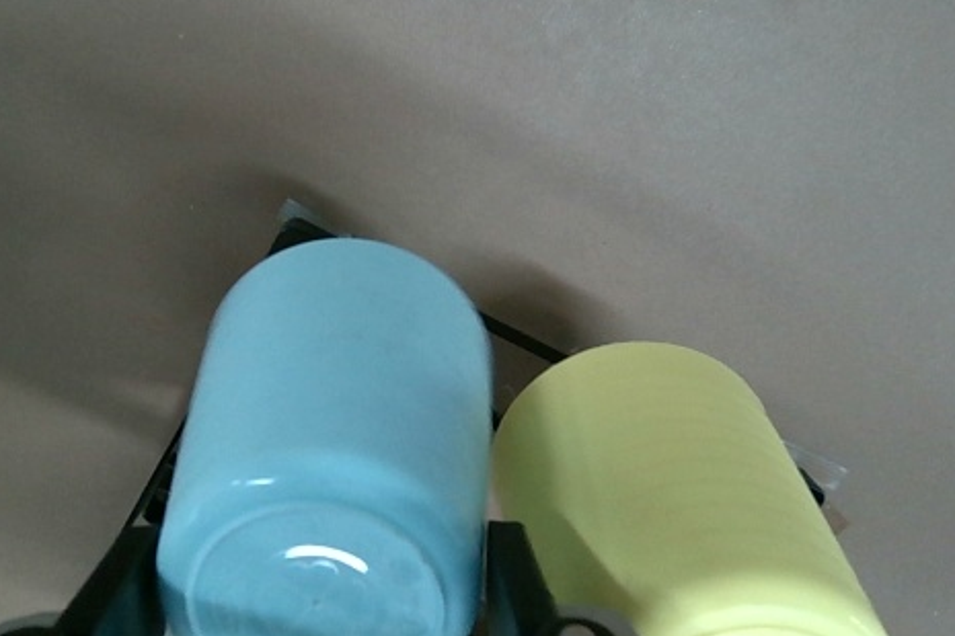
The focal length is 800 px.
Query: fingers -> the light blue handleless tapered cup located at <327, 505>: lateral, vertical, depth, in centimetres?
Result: Right by 0.2 centimeters, up by 2.5 centimeters, back by 3.3 centimeters
